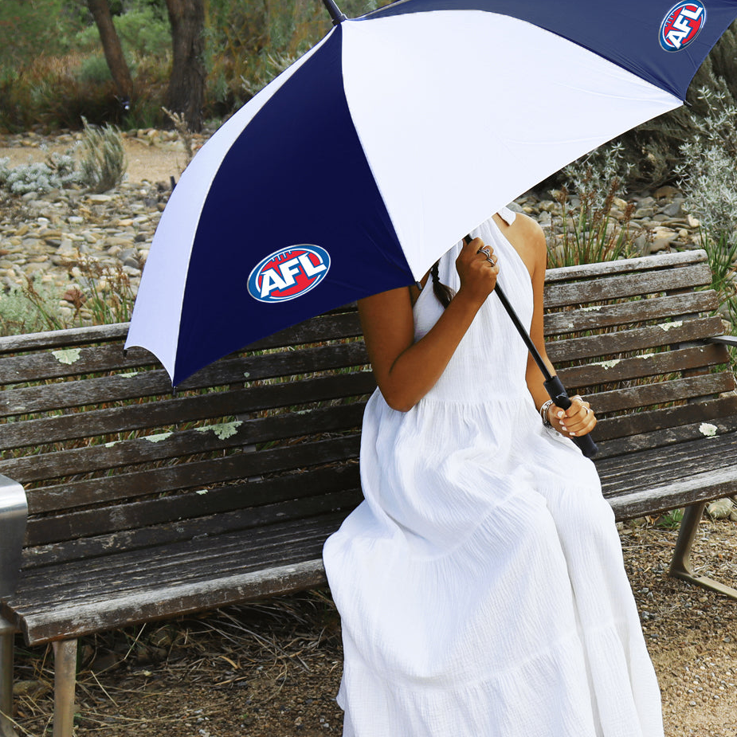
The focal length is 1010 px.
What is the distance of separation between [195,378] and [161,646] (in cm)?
91

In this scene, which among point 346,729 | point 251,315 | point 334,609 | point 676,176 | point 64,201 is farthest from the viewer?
point 64,201

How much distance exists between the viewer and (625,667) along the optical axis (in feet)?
7.40

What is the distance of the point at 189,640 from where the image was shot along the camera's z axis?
3.24 metres

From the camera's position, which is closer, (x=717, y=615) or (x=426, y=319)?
(x=426, y=319)

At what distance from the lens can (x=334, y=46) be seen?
2247mm

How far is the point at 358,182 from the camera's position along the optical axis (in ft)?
6.62

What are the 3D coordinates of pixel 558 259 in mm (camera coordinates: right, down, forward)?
(879, -505, 4660)

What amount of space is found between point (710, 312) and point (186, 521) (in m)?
2.31

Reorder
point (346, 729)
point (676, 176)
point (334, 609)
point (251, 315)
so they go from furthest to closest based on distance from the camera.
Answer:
point (676, 176) → point (334, 609) → point (346, 729) → point (251, 315)

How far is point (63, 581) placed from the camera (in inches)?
99.7

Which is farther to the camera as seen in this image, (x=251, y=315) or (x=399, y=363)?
(x=399, y=363)

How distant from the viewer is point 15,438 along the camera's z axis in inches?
110

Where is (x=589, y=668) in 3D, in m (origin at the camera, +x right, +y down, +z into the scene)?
(0.51, 0.69, 2.27)

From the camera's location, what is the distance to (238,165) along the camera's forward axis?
2148 millimetres

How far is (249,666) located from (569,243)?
2612 millimetres

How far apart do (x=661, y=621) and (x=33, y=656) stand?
203cm

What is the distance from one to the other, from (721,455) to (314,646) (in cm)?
145

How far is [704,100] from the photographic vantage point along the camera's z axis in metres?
6.76

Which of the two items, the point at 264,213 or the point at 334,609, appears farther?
the point at 334,609

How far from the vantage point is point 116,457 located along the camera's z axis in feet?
9.50

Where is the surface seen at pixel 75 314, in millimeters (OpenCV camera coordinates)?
(-1229, -226, 4266)

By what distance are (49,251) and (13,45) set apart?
42.3ft
